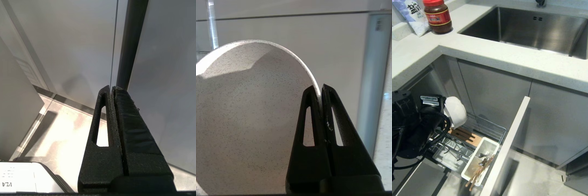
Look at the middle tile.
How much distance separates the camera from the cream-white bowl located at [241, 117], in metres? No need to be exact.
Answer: 0.18 m
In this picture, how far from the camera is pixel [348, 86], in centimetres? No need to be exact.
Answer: 29 cm
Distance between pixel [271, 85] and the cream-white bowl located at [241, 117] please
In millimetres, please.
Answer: 44 mm
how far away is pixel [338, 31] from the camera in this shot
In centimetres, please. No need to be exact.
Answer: 28 cm
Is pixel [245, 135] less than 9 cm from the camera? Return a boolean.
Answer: False
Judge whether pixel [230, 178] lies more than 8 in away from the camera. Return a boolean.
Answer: False
